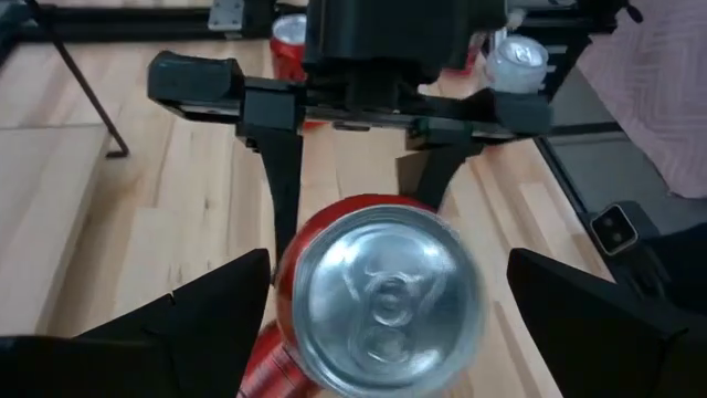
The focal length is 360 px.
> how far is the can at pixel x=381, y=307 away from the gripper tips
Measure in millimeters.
16 millimeters
